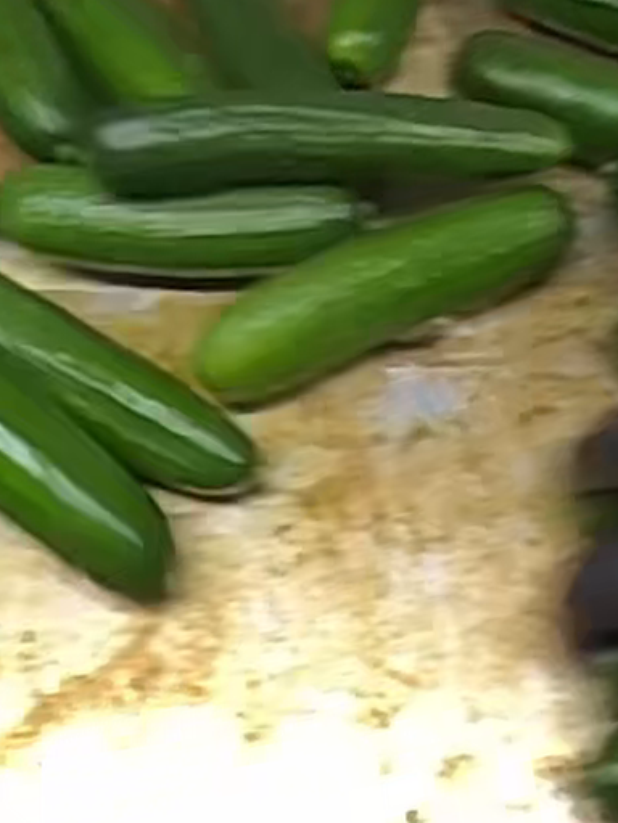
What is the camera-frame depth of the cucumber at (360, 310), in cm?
38.1
